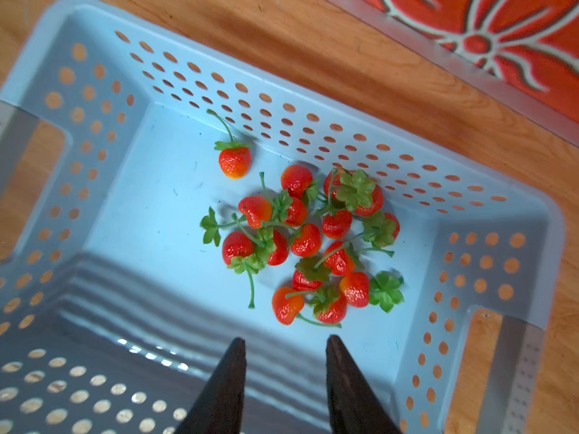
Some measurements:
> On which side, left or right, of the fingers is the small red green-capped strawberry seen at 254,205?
left
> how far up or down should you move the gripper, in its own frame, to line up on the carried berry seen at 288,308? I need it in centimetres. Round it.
down by 5
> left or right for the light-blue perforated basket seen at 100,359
left
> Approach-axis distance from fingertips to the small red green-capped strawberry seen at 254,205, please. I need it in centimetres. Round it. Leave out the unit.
11
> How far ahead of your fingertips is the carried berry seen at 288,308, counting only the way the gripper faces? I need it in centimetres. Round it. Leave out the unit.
7
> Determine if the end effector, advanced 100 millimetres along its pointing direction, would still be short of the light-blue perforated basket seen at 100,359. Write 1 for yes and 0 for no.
0
